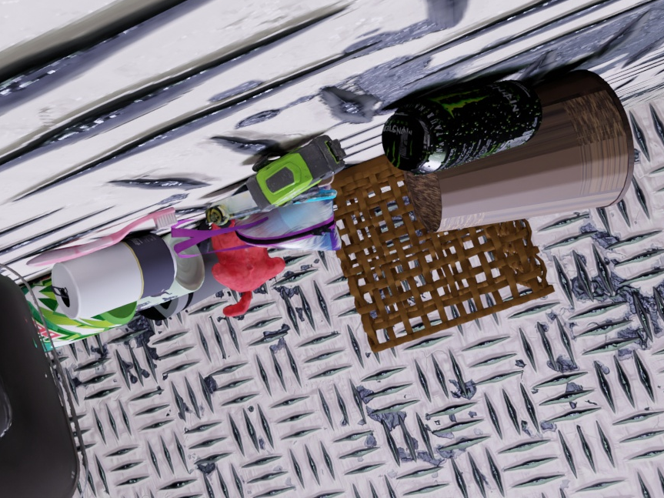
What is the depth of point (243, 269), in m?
0.801
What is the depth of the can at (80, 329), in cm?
81.6
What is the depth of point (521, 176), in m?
0.595
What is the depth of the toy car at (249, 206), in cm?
61.5
